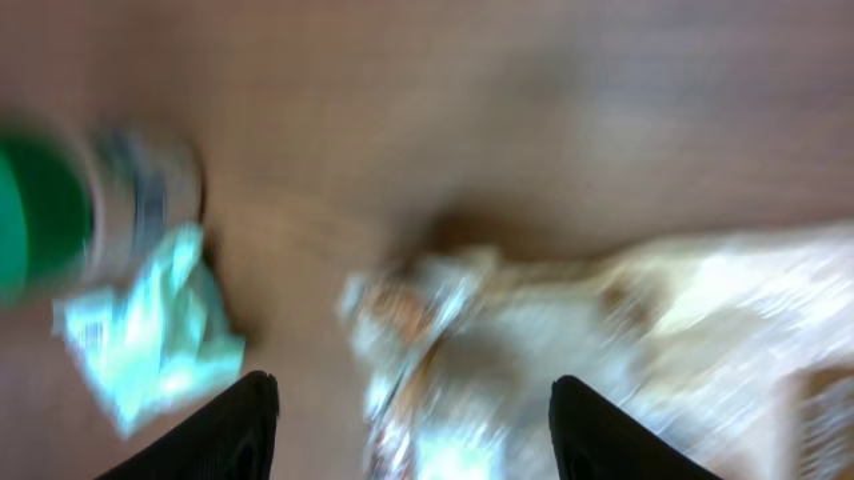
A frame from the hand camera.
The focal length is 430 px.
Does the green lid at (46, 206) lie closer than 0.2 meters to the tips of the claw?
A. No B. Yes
B.
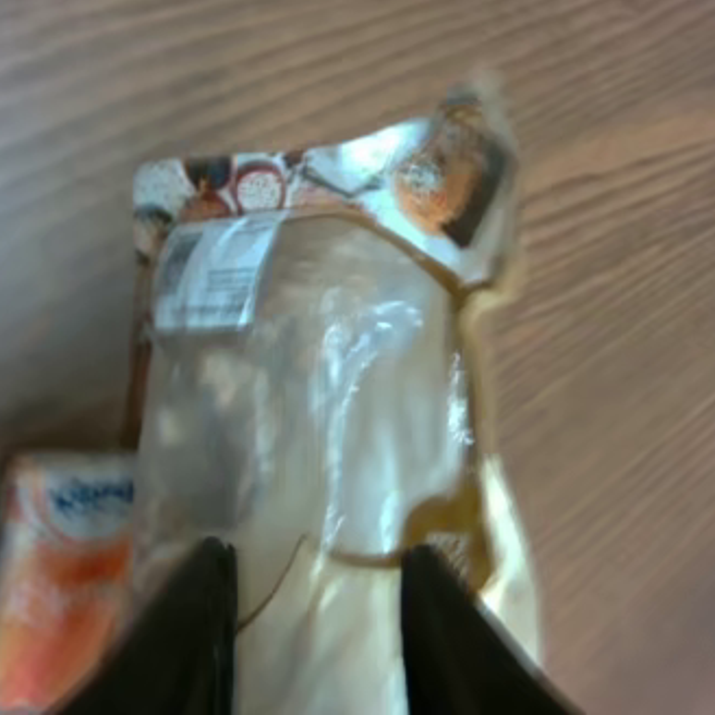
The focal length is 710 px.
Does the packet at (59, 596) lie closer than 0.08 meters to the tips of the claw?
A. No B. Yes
A.
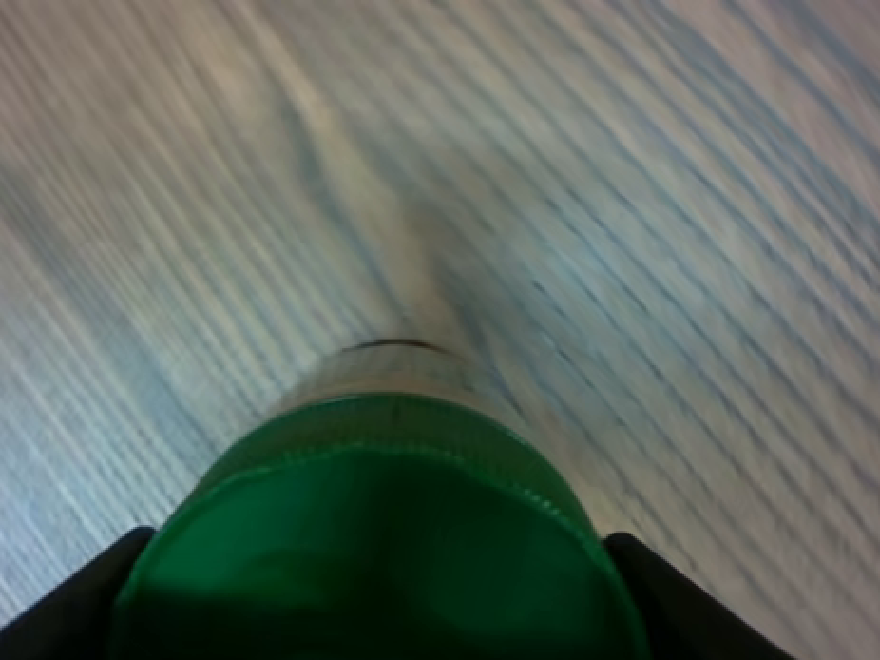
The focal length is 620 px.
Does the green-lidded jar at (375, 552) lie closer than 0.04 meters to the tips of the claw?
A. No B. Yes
B.
